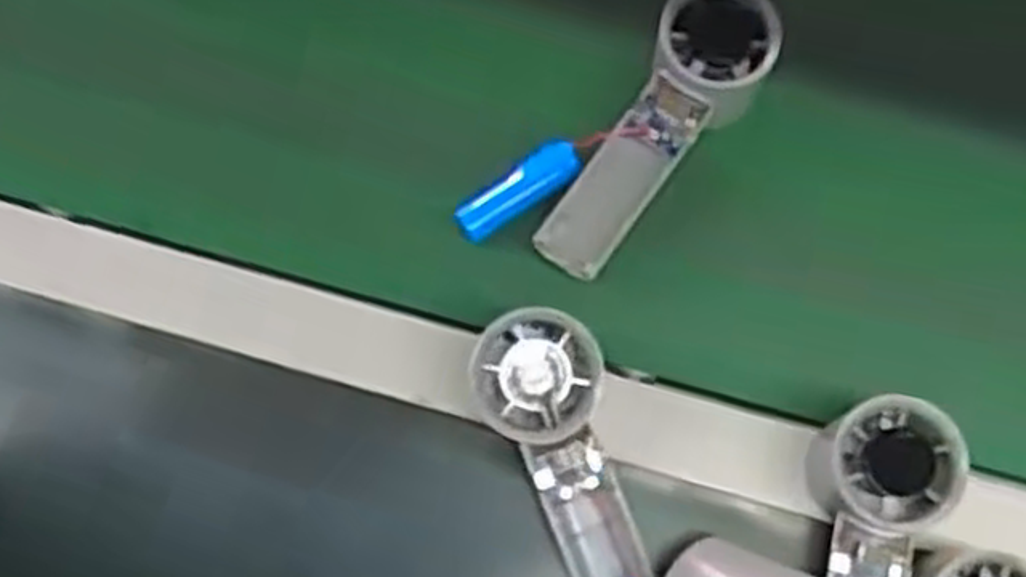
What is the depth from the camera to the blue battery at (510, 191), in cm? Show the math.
Edge pixels: (461, 231), (581, 146)
Real size parallel to the image plane ≈ 7.3 cm
Apparent size = √((581 − 461)² + (231 − 146)²) = 147 px
Focal length ≈ 1170 px
Distance = focal length × real size / apparent size = 1170 × 7.3 / 147 = 58.1 cm
